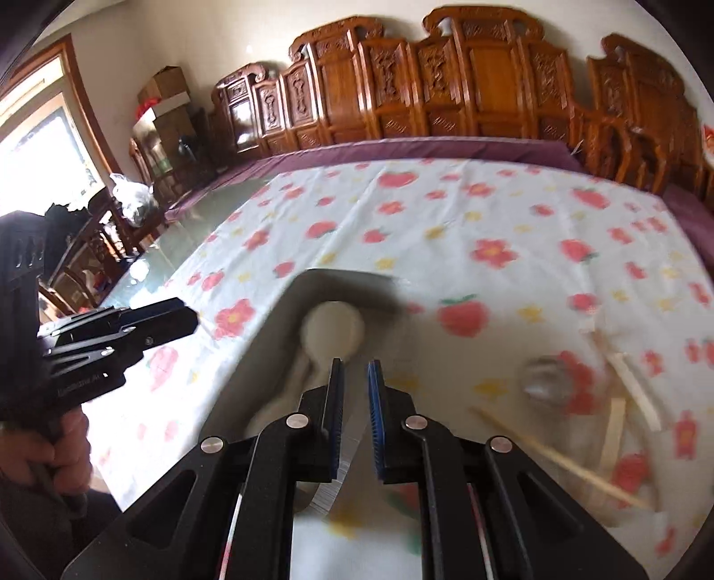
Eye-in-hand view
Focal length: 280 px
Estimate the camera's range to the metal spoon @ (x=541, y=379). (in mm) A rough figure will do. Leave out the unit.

179

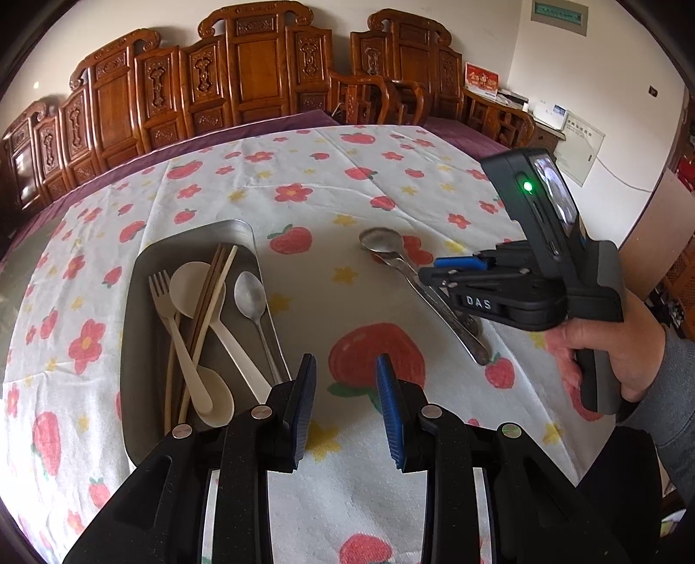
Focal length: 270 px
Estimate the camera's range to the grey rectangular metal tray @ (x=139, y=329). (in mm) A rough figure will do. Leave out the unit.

170

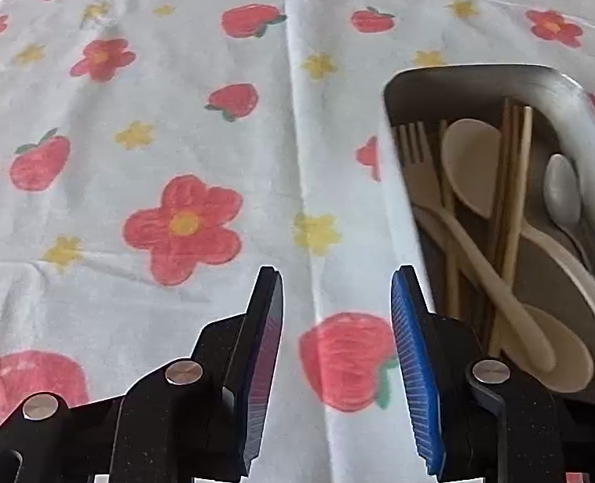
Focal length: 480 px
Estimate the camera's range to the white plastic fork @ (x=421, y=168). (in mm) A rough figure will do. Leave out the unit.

248

